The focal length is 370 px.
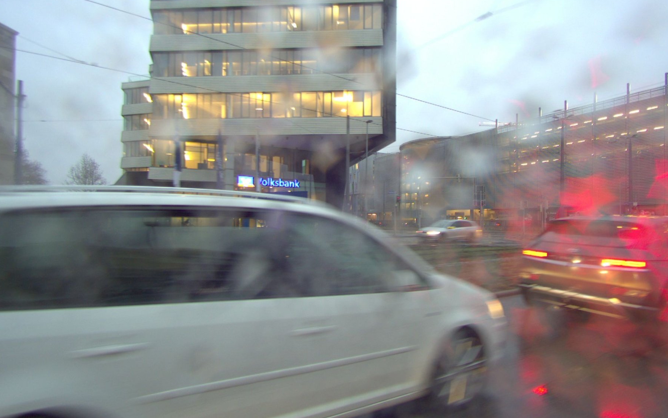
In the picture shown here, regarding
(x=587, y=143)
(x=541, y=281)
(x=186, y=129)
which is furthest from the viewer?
(x=587, y=143)

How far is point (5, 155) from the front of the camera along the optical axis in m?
29.0

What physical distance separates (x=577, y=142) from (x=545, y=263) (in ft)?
269

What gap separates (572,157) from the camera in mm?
73107

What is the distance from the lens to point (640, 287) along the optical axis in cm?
459

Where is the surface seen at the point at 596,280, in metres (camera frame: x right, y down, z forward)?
(3.56, 0.93, 4.96)

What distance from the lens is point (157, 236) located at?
2.01 meters

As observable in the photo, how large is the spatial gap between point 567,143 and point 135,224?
87275mm

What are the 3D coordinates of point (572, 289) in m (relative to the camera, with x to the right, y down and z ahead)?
(3.34, 1.08, 5.12)

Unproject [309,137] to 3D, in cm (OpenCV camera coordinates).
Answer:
(-231, -636, 3403)

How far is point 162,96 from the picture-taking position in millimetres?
1898

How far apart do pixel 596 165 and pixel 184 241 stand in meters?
84.7

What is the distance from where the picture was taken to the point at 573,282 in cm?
510

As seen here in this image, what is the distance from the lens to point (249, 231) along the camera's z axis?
2240 millimetres

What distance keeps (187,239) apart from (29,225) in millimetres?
685

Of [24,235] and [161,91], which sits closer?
[24,235]

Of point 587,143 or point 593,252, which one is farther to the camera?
point 587,143

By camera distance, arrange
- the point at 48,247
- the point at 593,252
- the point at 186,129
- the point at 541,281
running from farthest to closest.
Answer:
the point at 186,129 → the point at 541,281 → the point at 593,252 → the point at 48,247

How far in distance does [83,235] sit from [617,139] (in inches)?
3353

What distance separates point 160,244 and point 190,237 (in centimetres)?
16

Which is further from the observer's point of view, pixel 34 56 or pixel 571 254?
pixel 571 254

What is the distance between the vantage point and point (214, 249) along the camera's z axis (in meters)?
2.15

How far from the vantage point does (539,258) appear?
544 cm
